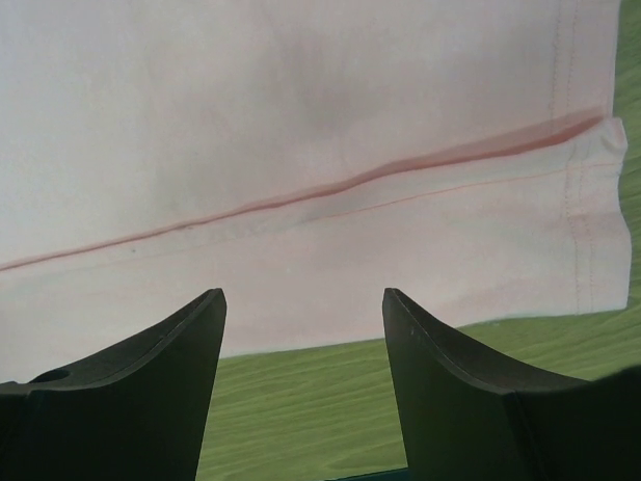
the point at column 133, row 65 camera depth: 8.0 inches
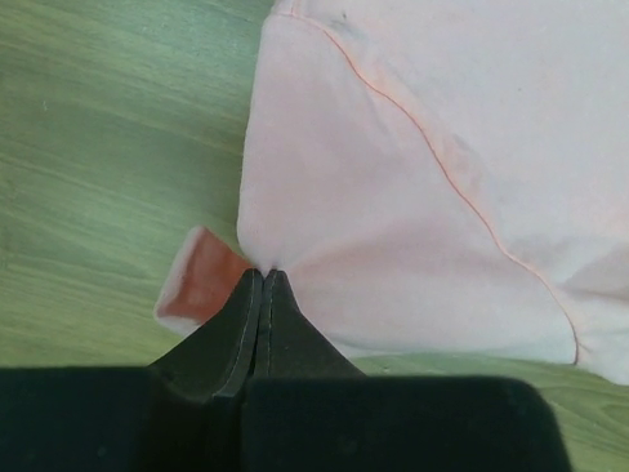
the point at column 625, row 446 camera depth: 13.3 inches
